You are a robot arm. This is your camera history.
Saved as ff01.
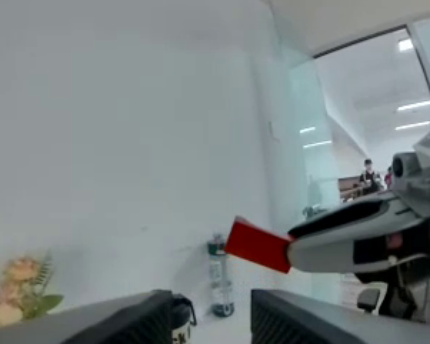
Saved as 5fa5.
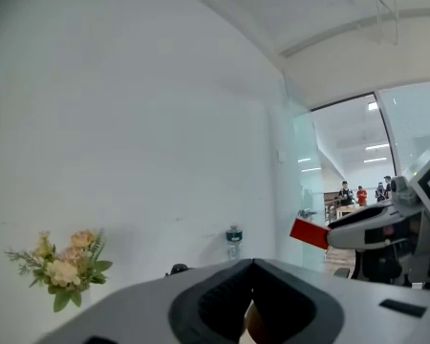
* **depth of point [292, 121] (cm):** 114
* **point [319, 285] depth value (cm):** 5
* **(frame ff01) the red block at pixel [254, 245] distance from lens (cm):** 17
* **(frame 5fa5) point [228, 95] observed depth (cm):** 76
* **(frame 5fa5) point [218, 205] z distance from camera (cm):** 60
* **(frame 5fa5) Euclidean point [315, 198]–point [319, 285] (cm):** 138
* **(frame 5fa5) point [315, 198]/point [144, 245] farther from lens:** point [315, 198]
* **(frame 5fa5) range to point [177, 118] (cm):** 56
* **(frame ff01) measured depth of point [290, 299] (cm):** 9
